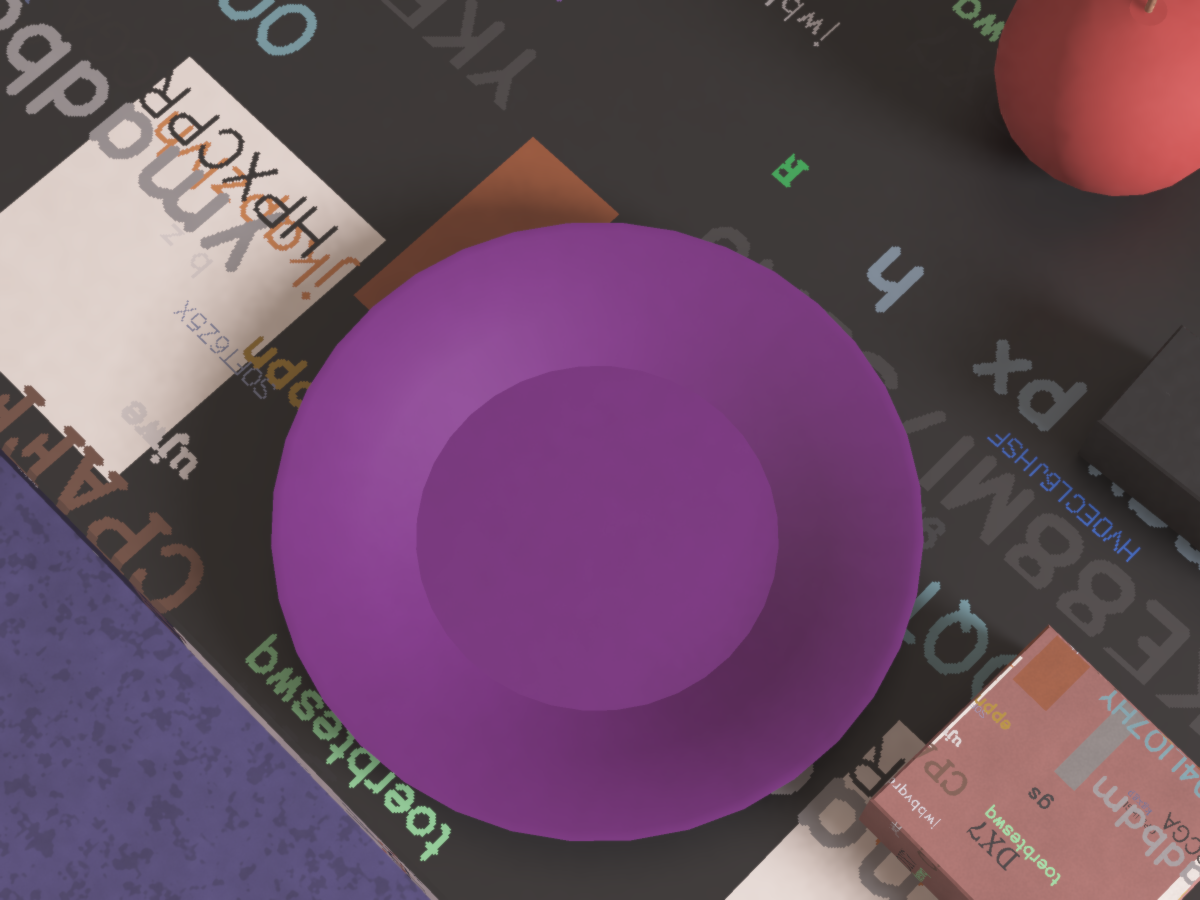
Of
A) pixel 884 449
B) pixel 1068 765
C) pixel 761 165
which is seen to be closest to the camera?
pixel 1068 765

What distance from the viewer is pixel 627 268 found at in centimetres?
70.6

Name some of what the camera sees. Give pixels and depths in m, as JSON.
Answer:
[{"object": "plate", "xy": [597, 531], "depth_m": 0.689}]

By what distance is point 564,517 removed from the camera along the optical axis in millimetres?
690

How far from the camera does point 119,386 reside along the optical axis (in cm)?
70.9

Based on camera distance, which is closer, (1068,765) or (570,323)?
(1068,765)

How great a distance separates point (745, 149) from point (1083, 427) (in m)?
0.143

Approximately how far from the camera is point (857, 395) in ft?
2.261

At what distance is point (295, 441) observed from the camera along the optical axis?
2.235 feet

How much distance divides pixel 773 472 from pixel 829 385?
32 mm

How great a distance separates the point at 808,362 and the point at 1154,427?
10.6 cm

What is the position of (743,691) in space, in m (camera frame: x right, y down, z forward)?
(0.043, 0.072, 0.667)

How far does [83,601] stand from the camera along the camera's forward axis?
56.62 inches

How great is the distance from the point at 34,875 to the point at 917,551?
0.866 meters

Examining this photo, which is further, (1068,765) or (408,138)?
(408,138)

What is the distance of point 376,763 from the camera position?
0.668m

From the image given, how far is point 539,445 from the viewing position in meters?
0.698

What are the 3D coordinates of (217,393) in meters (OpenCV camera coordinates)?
(-0.121, -0.018, 0.709)
